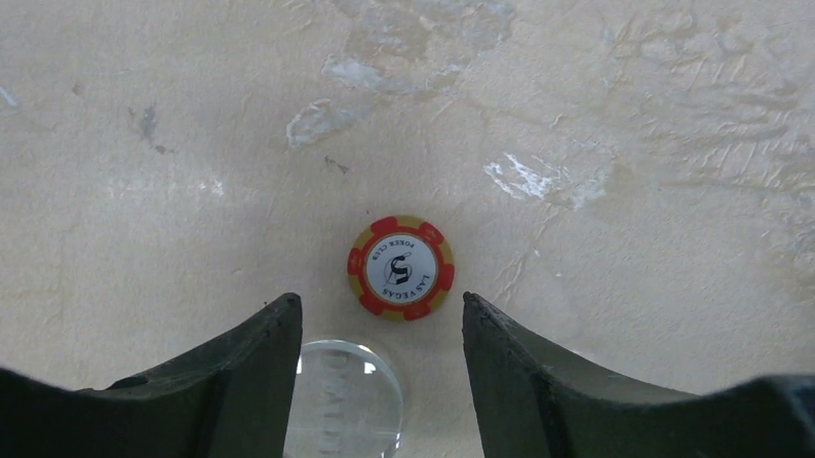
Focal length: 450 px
> What is the remaining forward travel for the fingers to reach the red-and-yellow poker chip located at (401, 268) (cm)? No need to be exact. Answer in JSON.
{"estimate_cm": 2}
